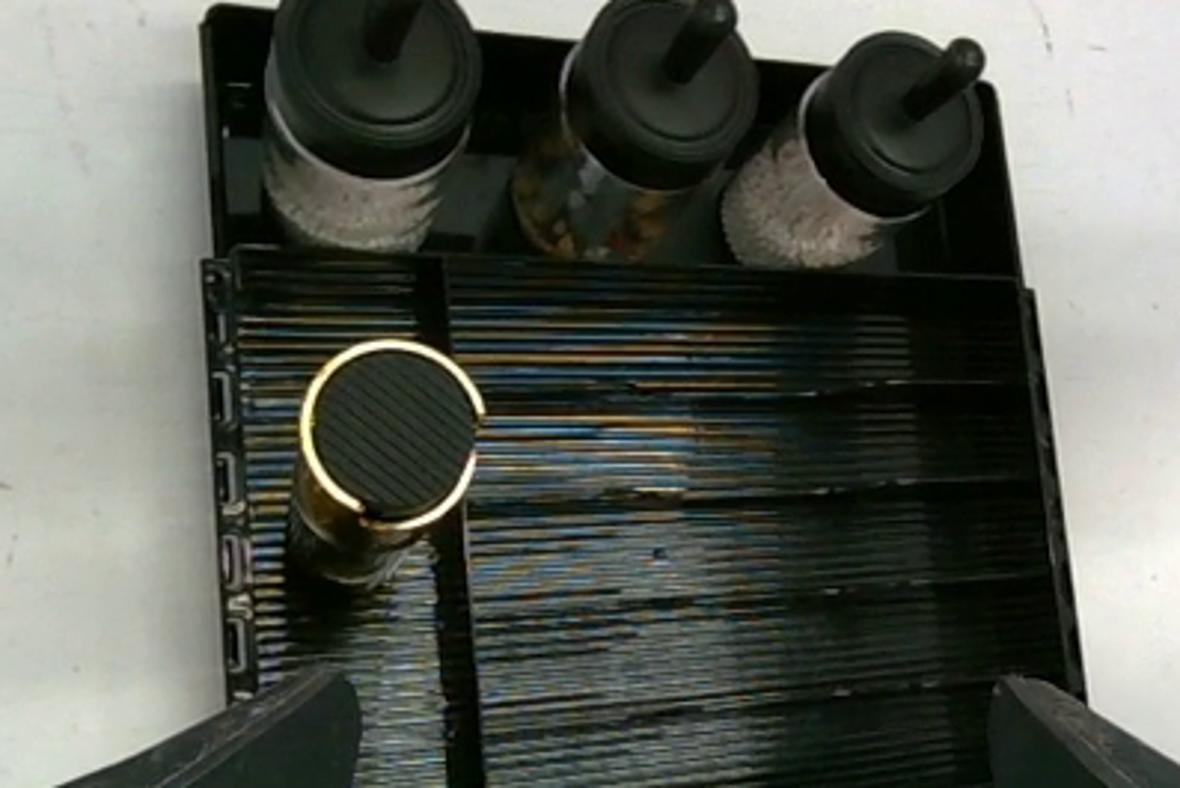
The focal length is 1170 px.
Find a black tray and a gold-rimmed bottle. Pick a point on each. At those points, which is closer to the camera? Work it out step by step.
Black tray: at (1044, 486), depth: about 49.1 cm
Gold-rimmed bottle: at (387, 441), depth: about 27.5 cm
Depths: 27.5 < 49.1
Answer: gold-rimmed bottle
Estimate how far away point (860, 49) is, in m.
0.41
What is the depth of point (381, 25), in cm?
32.8
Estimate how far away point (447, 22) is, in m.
0.36
